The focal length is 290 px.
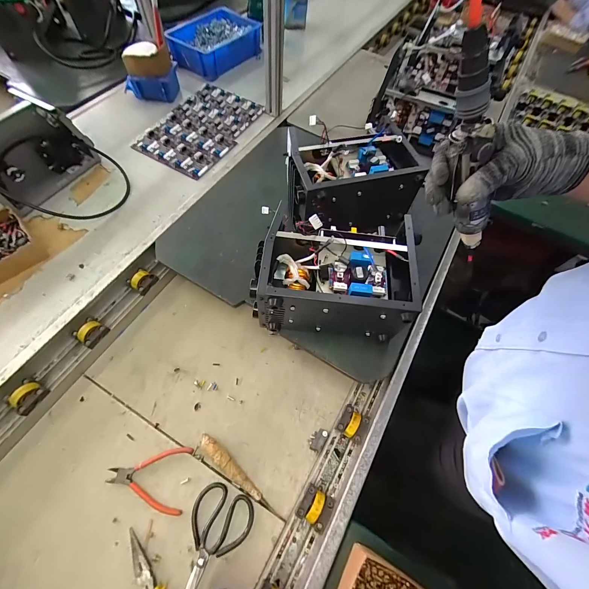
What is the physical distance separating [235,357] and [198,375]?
85 mm

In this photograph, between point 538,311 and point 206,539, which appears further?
point 206,539

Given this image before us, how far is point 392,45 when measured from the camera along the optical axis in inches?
54.35

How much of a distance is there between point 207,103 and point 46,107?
437 mm

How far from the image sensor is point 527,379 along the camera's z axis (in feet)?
0.956

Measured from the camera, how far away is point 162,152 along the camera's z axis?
0.814 m

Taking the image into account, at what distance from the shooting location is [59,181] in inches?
29.30

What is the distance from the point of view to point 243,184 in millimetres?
774

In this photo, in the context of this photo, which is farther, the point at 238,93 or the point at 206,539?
the point at 238,93

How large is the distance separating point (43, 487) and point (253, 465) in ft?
1.201

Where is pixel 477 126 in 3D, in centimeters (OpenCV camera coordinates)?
(18.3, -16.8, 28.8)

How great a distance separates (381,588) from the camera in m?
0.396

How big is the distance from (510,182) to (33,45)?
1.398m

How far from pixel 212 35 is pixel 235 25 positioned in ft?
0.310

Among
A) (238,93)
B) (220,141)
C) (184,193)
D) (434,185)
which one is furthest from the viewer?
(238,93)

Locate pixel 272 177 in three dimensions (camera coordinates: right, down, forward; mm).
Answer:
(-59, -315, 779)

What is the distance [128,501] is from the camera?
20.19 inches

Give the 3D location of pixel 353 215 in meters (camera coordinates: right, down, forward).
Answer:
(0.136, -0.183, 0.666)

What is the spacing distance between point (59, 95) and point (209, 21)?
605 mm

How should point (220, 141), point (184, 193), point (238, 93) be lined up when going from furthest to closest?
point (238, 93), point (220, 141), point (184, 193)

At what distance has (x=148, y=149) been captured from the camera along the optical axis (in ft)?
2.683

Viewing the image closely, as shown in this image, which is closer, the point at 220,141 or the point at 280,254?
the point at 280,254

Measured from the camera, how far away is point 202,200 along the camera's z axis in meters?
0.749
